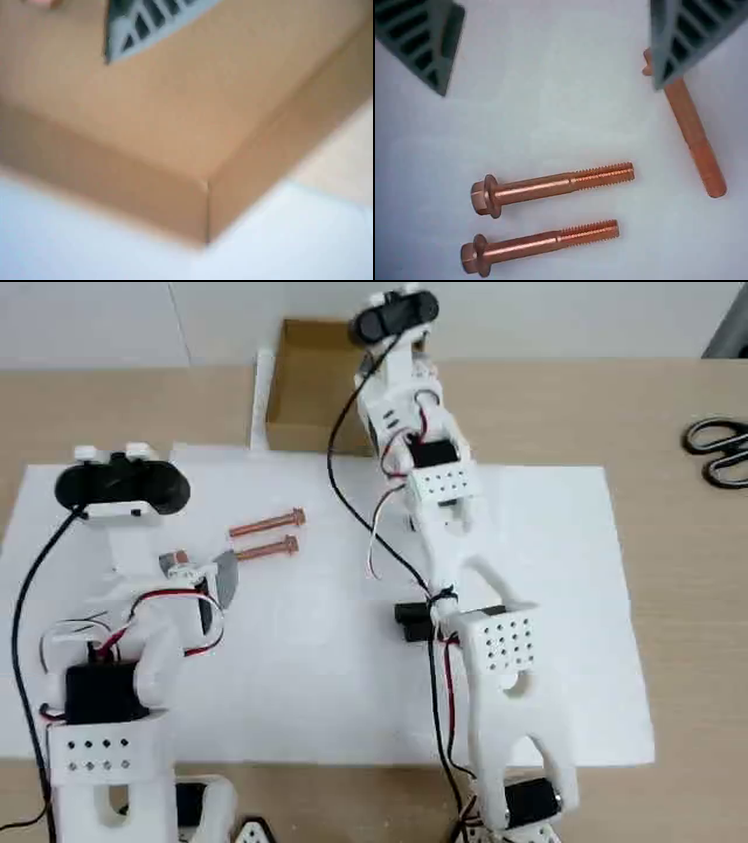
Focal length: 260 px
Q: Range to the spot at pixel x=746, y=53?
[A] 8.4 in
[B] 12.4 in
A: [A]
